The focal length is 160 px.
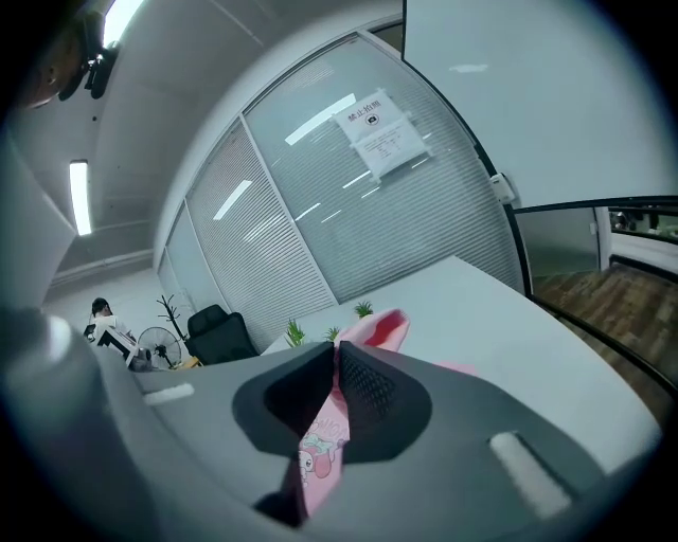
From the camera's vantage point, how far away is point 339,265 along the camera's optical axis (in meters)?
0.921

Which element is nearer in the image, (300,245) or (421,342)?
(421,342)

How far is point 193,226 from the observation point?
131.0 centimetres

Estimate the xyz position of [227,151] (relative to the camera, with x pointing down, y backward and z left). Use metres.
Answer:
(-0.938, -1.003, 0.926)

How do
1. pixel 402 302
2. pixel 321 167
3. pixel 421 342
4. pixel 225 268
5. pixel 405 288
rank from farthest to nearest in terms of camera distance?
pixel 225 268, pixel 321 167, pixel 405 288, pixel 402 302, pixel 421 342

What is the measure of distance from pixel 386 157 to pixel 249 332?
1738mm

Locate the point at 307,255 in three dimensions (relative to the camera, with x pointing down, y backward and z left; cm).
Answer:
(-5.5, -95.2, 18.7)

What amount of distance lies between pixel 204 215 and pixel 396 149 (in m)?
1.653

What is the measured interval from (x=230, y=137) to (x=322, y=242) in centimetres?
123.9

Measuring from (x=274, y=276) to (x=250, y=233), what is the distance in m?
0.367

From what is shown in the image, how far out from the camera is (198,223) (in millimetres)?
1280

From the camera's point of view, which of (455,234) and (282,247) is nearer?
(455,234)

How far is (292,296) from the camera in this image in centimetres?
107.0

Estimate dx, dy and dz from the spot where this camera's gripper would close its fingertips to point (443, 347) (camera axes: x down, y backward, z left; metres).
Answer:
(0.108, -0.151, -0.209)

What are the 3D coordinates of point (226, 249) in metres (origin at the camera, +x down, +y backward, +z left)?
(-0.131, -1.195, 0.957)

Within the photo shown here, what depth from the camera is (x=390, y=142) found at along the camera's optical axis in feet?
2.206

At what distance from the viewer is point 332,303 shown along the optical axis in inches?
38.82

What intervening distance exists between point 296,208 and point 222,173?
2.734 feet

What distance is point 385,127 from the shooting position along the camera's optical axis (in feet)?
2.160

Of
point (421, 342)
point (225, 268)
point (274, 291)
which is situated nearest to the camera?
point (421, 342)

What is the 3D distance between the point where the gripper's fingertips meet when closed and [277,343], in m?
0.828

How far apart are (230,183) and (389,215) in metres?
1.208

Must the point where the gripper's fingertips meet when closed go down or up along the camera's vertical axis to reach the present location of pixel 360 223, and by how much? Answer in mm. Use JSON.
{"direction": "up", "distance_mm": 271}

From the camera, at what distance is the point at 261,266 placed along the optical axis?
3.605ft

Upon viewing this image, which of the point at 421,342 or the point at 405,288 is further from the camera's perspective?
the point at 405,288

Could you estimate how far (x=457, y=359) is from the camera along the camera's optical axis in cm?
21.5

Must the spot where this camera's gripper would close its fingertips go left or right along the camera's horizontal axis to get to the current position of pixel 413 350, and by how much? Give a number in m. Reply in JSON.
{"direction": "right", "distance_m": 0.165}
